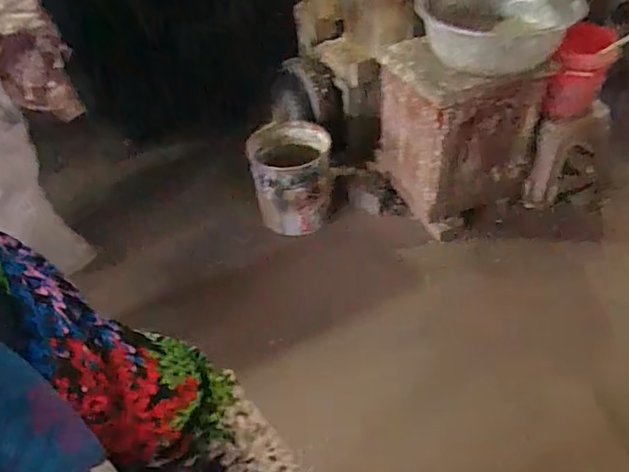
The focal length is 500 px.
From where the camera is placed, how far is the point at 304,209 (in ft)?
5.584

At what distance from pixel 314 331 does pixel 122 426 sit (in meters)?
1.462

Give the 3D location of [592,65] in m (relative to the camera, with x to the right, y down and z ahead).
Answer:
(0.858, -0.526, 1.544)

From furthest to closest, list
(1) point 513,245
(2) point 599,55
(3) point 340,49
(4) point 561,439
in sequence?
(3) point 340,49 > (1) point 513,245 > (2) point 599,55 > (4) point 561,439

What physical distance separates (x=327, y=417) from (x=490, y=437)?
1.546 feet

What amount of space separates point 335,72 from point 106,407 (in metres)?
1.623

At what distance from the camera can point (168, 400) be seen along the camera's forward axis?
12.67 inches

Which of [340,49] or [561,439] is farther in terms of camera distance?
[340,49]

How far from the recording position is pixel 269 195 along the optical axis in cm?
168.4

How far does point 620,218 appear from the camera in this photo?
1.768 meters

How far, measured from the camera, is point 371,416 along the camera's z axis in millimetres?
1504

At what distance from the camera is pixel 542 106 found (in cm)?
161.4

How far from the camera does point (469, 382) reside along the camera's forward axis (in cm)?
147.9

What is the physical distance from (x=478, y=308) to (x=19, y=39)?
1.494m

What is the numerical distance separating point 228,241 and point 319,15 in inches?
38.14

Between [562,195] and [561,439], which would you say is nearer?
[561,439]

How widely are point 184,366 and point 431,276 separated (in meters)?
1.369

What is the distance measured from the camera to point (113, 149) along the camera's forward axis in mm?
1760

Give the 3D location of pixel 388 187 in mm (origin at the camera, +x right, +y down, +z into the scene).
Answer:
(273, -178, 1831)

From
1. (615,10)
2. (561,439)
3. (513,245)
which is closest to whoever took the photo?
(561,439)

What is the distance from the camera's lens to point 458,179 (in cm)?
166.2

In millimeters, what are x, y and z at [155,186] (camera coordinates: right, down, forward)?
(-570, -177, 1792)
